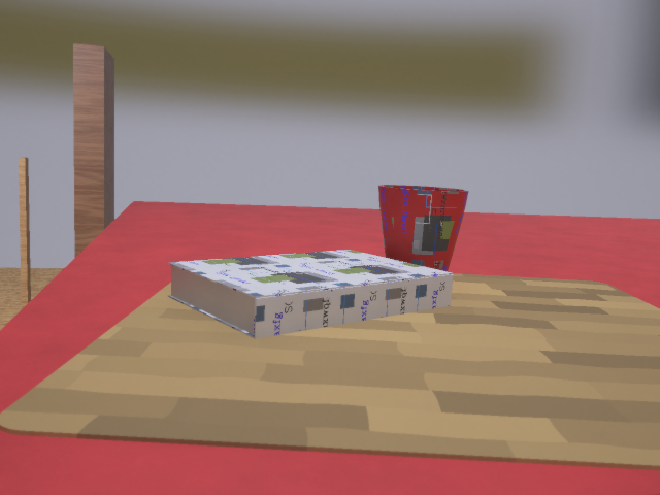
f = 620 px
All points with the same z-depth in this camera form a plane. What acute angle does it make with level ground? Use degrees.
81
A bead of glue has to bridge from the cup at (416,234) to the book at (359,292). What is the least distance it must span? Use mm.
14
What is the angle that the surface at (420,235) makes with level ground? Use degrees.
80
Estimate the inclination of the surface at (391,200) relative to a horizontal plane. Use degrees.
83
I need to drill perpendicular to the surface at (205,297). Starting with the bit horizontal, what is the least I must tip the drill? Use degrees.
0
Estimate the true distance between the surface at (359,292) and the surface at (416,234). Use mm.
126
